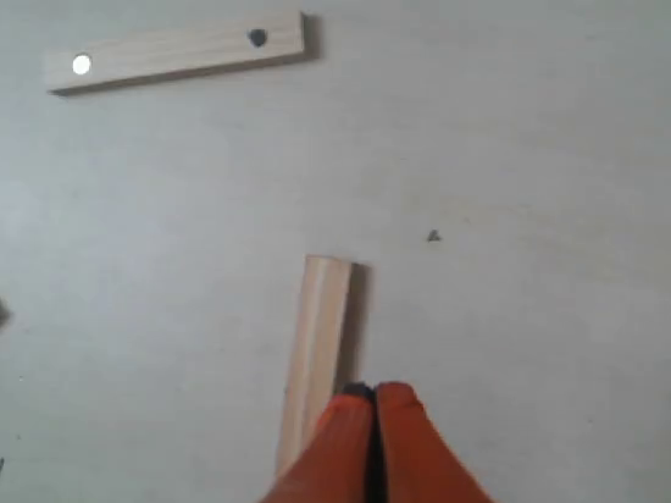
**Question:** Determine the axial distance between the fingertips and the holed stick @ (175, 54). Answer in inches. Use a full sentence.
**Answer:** Counting only the direction the gripper points, the holed stick @ (175, 54) is ahead of the jaw tips by 6.1 inches.

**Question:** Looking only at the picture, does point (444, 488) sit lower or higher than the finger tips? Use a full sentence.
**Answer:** Point (444, 488) is lower in the picture.

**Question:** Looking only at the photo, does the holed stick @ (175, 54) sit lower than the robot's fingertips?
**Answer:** No.

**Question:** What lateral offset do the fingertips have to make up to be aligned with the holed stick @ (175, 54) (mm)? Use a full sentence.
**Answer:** Relative to the jaws, the side-to-side position of the holed stick @ (175, 54) is 78 millimeters to the left.

